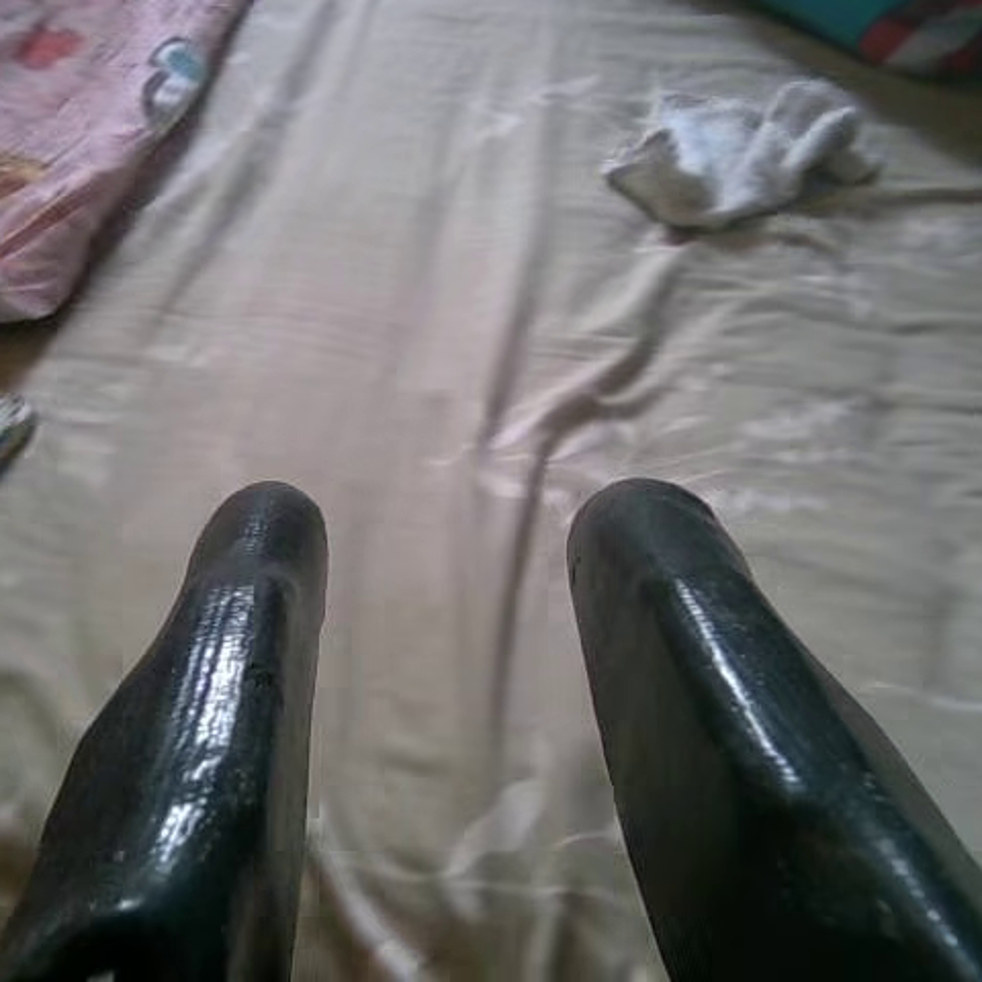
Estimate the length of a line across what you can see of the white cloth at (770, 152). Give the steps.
True size ≈ 19.5 cm
Edges: (604, 170), (862, 143)
Size in the image = √((862 − 604)² + (170 − 143)²) = 259 px
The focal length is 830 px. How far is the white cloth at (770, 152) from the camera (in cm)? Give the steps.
Distance = focal length × true size / size in the image = 830 × 19.5 / 259 = 62.5 cm
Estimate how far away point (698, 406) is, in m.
0.490
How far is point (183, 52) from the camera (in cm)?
67.8
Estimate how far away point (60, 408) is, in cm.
50.0
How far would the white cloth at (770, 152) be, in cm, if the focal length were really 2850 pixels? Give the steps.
Distance = focal length × true size / size in the image = 2850 × 19.5 / 259 = 214.6 cm
